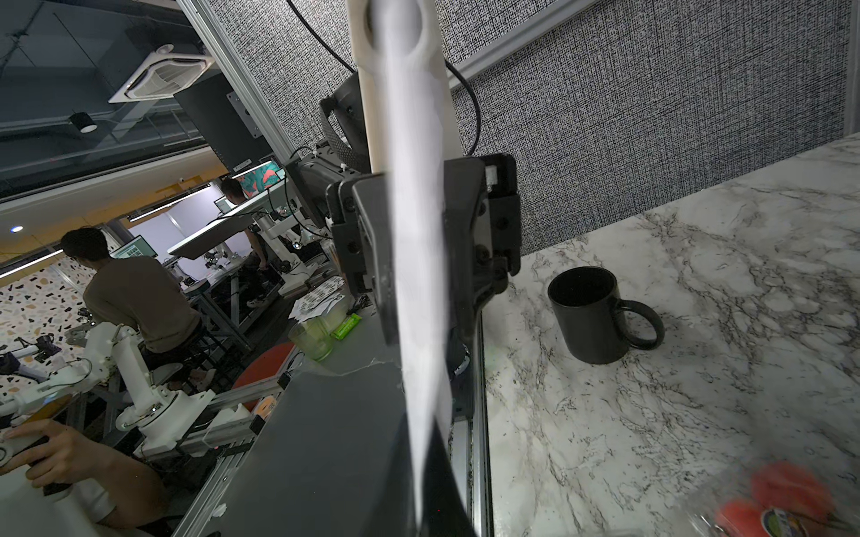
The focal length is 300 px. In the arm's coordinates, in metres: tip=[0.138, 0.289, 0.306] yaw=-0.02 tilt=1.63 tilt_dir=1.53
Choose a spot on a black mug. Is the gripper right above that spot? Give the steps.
Black mug: pixel (589, 306)
Where the gripper would land: below the image
Error right in the image ≈ 0.140 m
Error up in the image ≈ 0.262 m
Image right, in the arm's axes = (cos(yaw), sin(yaw)) = (cos(-0.02), sin(-0.02)) = (1.000, -0.020)
Image up, in the arm's axes = (-sin(yaw), cos(yaw)) = (0.020, 1.000)
Move = error right × image right + error up × image up = 0.140 × (1.000, -0.020) + 0.262 × (0.020, 1.000) = (0.145, 0.259) m
Goal = tip + move = (0.138, 0.289) + (0.145, 0.259) = (0.283, 0.548) m
Distance to move = √(0.145² + 0.259²) = 0.297 m
Lined up (within 0.02 m)? 0.297 ≥ 0.02, so no
